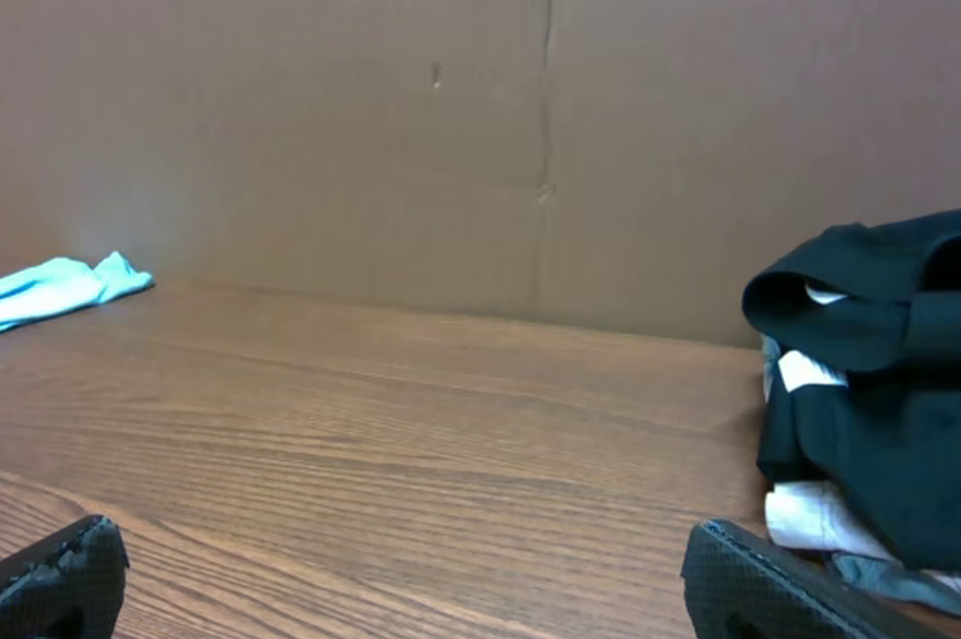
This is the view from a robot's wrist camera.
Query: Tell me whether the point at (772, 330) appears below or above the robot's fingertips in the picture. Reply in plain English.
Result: In the picture, the point at (772, 330) is above the robot's fingertips.
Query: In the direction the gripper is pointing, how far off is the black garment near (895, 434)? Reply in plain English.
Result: In the pointing direction, the distance still to close between the jaws and the black garment near (895, 434) is 18.2cm.
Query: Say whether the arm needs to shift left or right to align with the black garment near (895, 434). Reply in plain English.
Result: To center on the black garment near (895, 434), the arm must translate right.
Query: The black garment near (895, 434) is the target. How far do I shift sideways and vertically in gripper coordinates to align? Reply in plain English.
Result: The in-plane displacement from the gripper axis to the black garment near (895, 434) amounts to 24.9cm right and 10.2cm down.
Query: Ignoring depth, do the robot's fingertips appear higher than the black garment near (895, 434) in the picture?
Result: No.
